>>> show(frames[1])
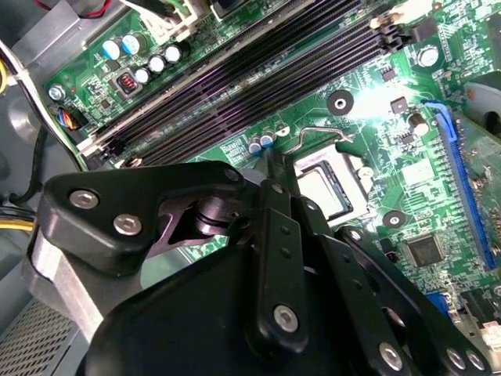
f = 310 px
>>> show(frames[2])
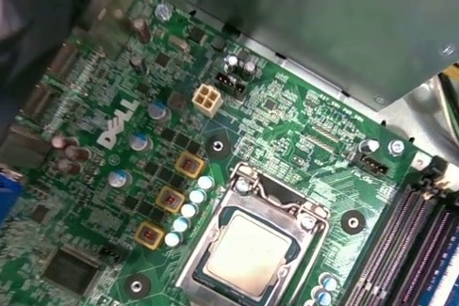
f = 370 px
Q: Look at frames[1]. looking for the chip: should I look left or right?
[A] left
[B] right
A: [B]
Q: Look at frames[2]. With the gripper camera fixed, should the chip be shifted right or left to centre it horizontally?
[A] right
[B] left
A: [A]
